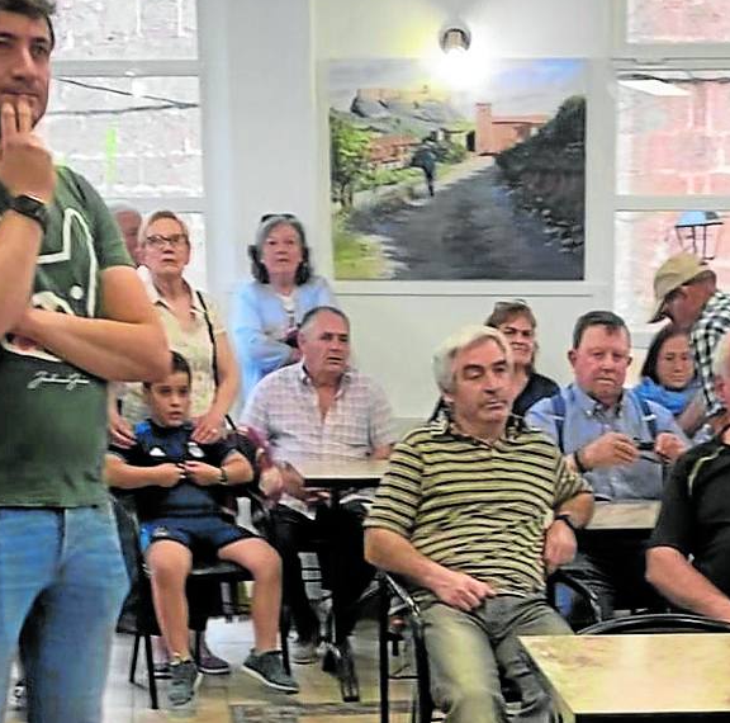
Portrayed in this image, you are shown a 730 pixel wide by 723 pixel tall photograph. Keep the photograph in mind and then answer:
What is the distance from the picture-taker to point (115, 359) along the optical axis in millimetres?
1892

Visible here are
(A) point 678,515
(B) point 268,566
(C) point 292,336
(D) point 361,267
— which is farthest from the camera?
(D) point 361,267

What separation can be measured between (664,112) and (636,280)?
0.80 m

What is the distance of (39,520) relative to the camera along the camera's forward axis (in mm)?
1841

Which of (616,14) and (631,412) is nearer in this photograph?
(631,412)

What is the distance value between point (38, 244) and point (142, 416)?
8.74 ft

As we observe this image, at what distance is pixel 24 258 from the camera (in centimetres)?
173

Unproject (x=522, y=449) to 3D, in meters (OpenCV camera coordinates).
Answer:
(0.39, 0.22, 3.34)

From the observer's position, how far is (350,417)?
4753mm

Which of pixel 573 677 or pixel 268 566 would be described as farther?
pixel 268 566

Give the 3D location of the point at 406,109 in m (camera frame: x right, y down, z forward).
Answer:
(0.19, -1.16, 6.19)

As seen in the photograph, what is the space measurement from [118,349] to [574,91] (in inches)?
183

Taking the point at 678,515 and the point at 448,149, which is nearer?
the point at 678,515

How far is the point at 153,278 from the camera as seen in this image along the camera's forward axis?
4.77 m

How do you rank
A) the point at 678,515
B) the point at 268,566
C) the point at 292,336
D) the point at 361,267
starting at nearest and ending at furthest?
the point at 678,515, the point at 268,566, the point at 292,336, the point at 361,267

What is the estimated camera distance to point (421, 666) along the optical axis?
2894mm

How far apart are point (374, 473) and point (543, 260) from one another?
244cm

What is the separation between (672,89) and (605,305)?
107 centimetres

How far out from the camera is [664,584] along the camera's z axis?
3.08 meters

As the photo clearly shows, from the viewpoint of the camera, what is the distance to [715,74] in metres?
6.32

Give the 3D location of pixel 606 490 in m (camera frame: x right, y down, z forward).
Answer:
(0.76, 0.41, 4.23)

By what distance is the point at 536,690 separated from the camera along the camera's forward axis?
9.65 ft

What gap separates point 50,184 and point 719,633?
137 cm
